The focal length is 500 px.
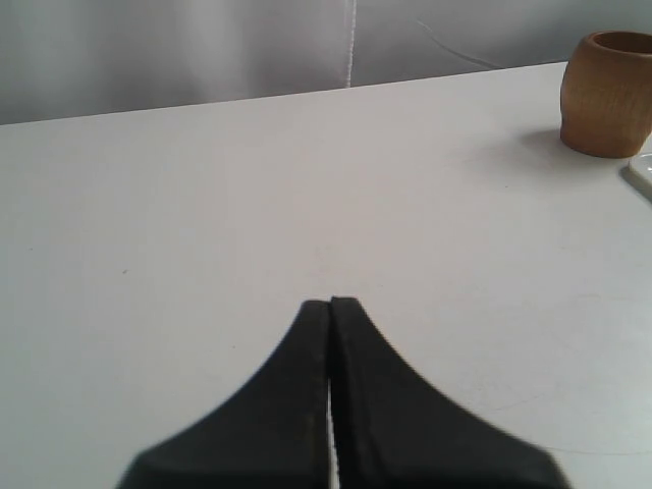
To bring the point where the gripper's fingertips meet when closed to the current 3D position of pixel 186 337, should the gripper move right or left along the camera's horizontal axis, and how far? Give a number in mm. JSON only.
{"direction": "left", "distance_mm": 103}

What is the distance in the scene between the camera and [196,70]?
65.6 cm

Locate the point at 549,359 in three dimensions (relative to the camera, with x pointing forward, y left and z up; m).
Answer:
(0.298, -0.133, -0.081)

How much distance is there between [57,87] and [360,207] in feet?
1.579

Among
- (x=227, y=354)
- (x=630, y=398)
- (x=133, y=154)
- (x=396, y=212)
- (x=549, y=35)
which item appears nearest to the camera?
(x=630, y=398)

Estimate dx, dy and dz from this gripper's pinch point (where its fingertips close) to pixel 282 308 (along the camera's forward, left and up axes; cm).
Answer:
(25.1, 3.2, -3.2)

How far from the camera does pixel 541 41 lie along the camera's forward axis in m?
0.710

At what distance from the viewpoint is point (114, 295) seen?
1.371 ft

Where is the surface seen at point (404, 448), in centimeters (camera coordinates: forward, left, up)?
(5.7, -0.9, -2.6)

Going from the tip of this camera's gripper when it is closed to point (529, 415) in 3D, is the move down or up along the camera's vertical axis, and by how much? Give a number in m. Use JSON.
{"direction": "down", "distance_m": 0.073}

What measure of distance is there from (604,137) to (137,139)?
488 millimetres

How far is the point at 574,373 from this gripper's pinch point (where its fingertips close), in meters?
0.226

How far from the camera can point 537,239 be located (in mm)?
376

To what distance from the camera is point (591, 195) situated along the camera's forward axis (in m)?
0.412

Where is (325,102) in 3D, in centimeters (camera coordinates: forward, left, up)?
(62.3, -0.2, 14.9)

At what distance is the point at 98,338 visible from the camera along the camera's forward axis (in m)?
0.391

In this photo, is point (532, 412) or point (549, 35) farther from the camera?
point (549, 35)

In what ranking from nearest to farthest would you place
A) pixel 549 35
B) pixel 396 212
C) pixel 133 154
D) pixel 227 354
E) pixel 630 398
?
pixel 630 398
pixel 227 354
pixel 396 212
pixel 133 154
pixel 549 35

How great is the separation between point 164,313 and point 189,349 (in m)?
0.046

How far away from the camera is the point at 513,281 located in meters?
0.346

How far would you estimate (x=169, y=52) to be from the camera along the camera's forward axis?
25.18 inches

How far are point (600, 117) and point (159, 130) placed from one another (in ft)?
1.523

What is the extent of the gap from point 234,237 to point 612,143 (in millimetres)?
340

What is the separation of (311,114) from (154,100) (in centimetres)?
23.7

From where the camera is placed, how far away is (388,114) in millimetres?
575

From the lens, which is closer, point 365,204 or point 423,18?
point 365,204
